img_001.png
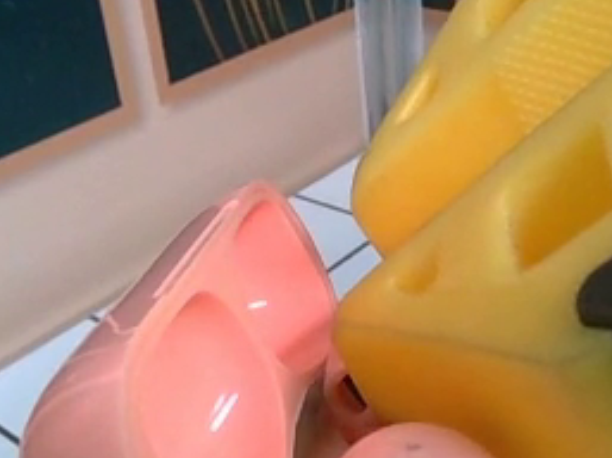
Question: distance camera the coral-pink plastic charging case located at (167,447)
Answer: 6.6 cm.

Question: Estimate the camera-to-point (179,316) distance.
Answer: 7.3 cm.

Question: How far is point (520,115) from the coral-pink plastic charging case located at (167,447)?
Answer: 4.7 cm.

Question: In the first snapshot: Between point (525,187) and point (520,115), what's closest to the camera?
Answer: Point (525,187).

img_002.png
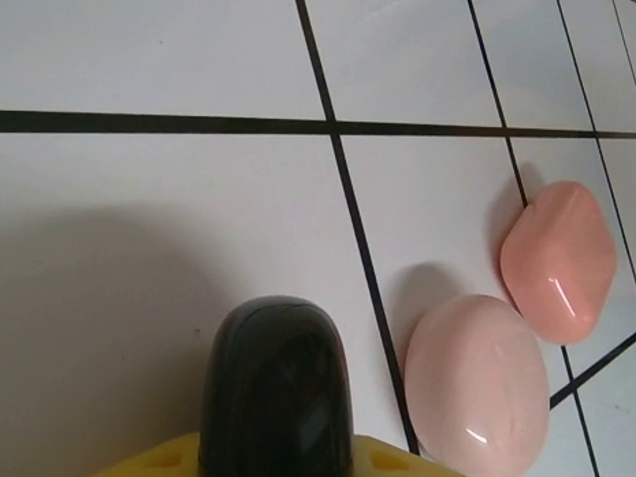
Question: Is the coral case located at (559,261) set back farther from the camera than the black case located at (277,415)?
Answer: Yes.

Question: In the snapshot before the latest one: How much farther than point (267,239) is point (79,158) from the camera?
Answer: 54.8 cm.

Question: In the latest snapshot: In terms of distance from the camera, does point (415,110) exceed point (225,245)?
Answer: Yes.

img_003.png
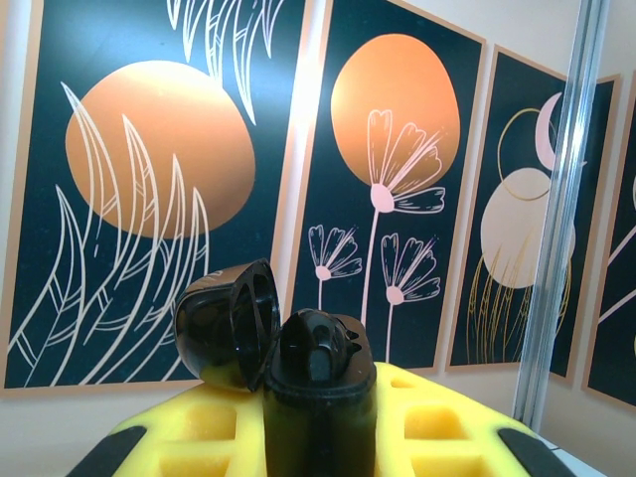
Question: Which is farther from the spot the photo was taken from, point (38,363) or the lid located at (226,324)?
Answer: Point (38,363).

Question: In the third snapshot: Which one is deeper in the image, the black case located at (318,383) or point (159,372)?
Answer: Point (159,372).

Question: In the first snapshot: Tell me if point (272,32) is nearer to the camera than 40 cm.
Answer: No.

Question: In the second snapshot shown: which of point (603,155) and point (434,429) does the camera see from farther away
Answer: Point (603,155).

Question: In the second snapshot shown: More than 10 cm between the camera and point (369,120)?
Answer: Yes.

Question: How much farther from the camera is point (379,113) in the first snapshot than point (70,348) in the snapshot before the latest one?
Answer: 76.9 cm.

